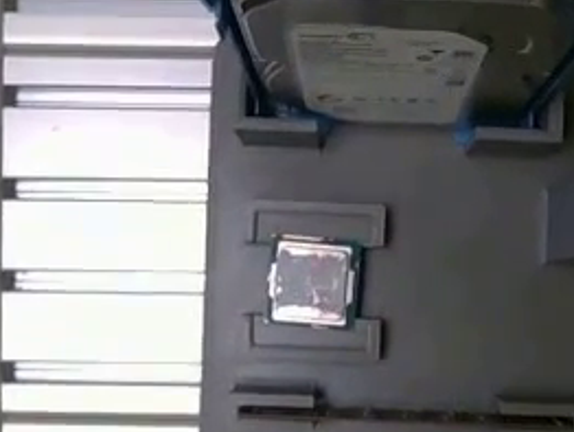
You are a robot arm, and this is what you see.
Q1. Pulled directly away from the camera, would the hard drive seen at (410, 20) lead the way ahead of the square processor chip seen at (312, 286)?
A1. no

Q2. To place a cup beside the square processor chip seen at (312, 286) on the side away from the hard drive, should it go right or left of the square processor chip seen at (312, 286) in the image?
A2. left

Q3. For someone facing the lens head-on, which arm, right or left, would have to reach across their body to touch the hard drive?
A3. right

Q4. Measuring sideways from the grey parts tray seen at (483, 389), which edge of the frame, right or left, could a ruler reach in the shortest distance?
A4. right

